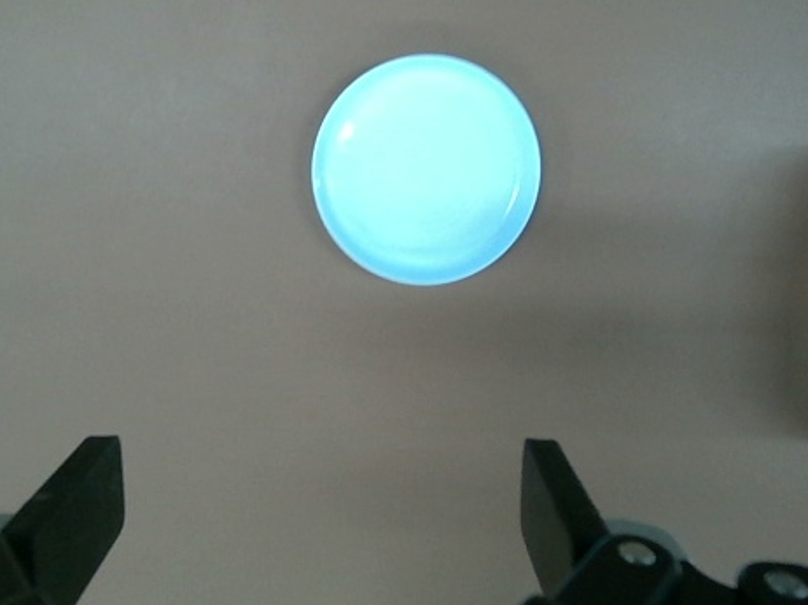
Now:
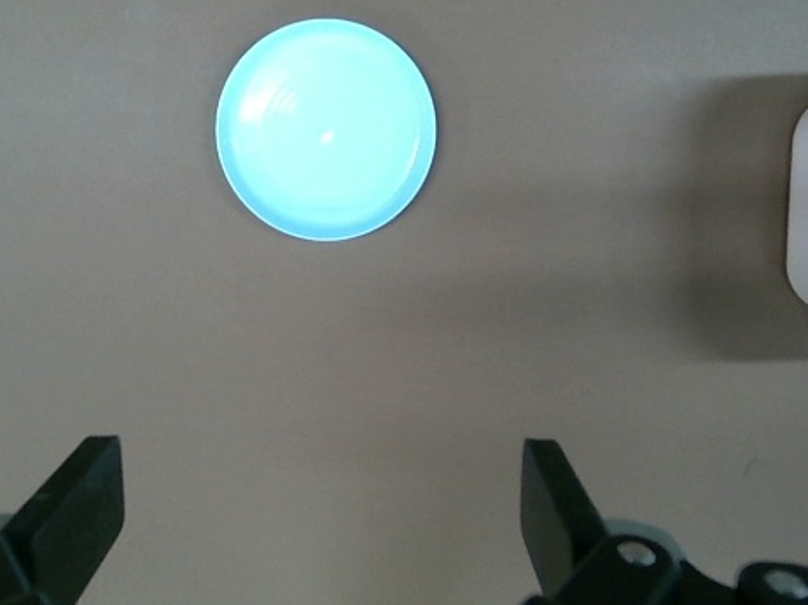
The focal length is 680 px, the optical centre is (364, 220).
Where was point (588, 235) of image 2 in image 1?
[682, 298]
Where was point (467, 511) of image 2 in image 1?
[531, 574]
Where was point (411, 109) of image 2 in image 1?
[514, 155]
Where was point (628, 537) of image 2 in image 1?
on the gripper
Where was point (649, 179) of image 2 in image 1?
[750, 245]
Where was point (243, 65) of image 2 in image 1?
[347, 96]
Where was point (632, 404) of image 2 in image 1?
[711, 476]
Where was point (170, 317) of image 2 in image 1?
[243, 348]
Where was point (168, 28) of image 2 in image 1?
[270, 51]
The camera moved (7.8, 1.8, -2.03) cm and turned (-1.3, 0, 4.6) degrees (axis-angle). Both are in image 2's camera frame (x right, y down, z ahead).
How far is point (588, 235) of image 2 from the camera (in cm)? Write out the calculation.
Match in image 1: (682, 298)
Lens distortion: small
Corrected for the turn = (682, 298) rotated by (1.3, 0, -4.6) degrees = (686, 257)
Shift in x = 686 - 588 = 98 px
Pixels from centre = 686 - 364 = 322 px
Depth = (focal length · move right - pixels from centre · move ahead) / shift = (680 · 7.8 - 322 · (-2.03)) / 98 = (5304 - (-653.66)) / 98 = 5957.66 / 98 = 60.8 cm
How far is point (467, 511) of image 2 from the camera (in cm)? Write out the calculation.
Match in image 1: (531, 574)
Lens distortion: small
Corrected for the turn = (531, 574) rotated by (1.3, 0, -4.6) degrees = (556, 540)
Shift in x = 556 - 467 = 89 px
Pixels from centre = 556 - 364 = 192 px
Depth = (focal length · move right - pixels from centre · move ahead) / shift = (680 · 7.8 - 192 · (-2.03)) / 89 = (5304 - (-389.76)) / 89 = 5693.76 / 89 = 64.0 cm
